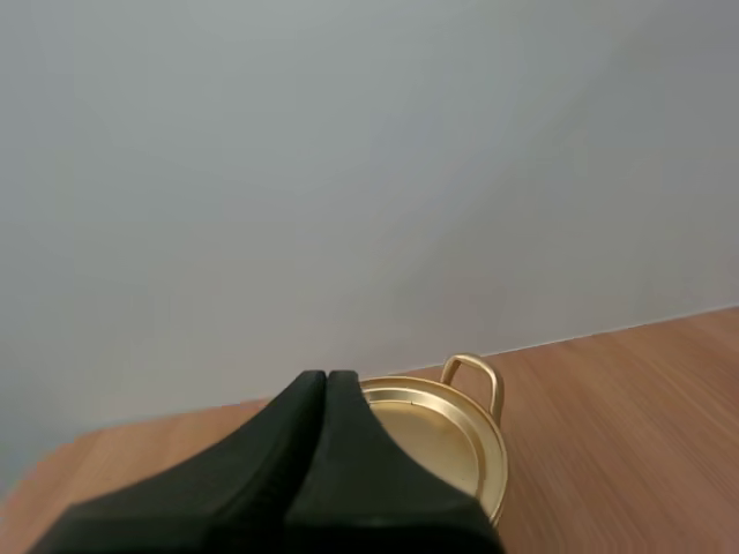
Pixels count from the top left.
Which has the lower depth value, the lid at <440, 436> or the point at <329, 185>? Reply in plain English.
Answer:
It looks like the lid at <440, 436> is nearer.
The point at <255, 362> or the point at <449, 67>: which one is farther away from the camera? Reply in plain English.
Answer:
The point at <255, 362> is more distant.
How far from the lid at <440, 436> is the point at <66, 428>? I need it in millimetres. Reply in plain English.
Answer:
They're about 426 mm apart.
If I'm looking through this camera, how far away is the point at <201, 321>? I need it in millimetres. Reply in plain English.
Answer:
439 mm from the camera.
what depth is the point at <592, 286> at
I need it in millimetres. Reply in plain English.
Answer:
Roughly 455 mm.
